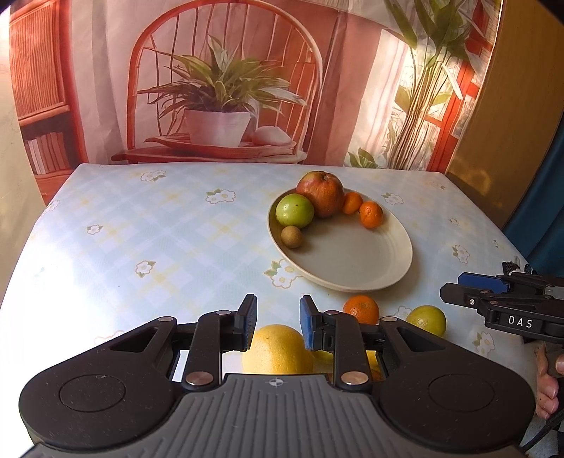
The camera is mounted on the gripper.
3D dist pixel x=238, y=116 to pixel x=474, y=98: 691 mm.
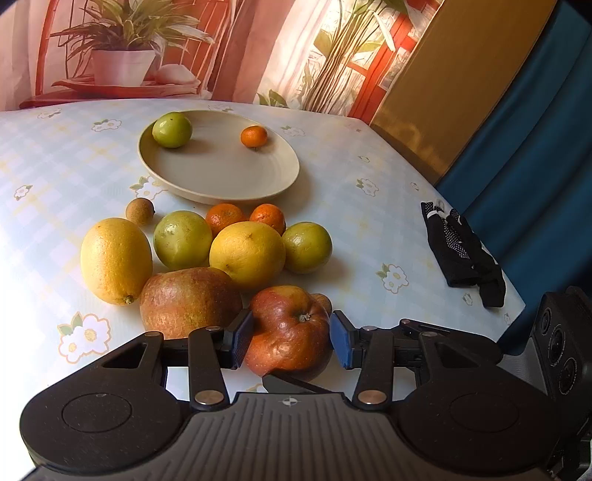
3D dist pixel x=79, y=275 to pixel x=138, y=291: 74 mm.
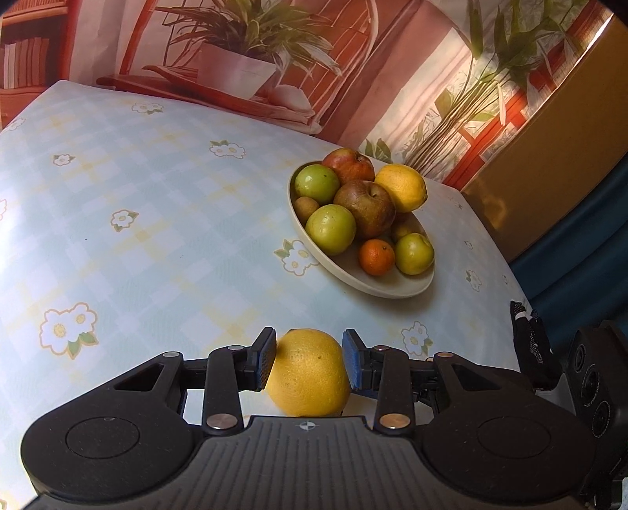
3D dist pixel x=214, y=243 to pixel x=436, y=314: 260 mm.
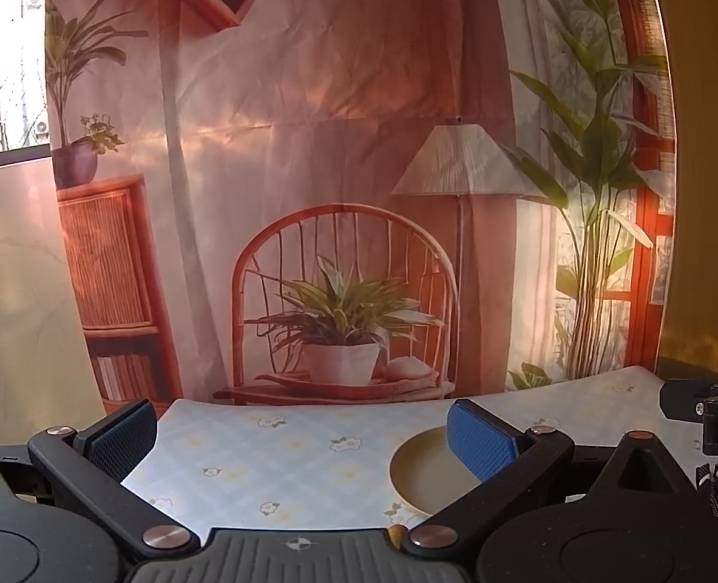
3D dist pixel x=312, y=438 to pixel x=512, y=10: 795 mm.
